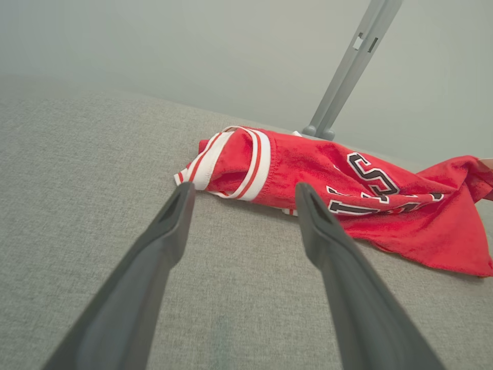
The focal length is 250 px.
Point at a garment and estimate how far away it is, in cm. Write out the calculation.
Pixel: (370, 205)
Edge pixels: (192, 161), (480, 217)
Span in pixels = √((480 − 192)² + (217 − 161)²) = 293 px
Actual span ≈ 28.9 cm
Depth = focal length × actual span / span in pixels = 250 × 28.9 / 293 = 24.7 cm
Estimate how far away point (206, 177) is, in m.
0.228
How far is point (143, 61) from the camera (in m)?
0.533
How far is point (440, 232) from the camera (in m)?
0.239
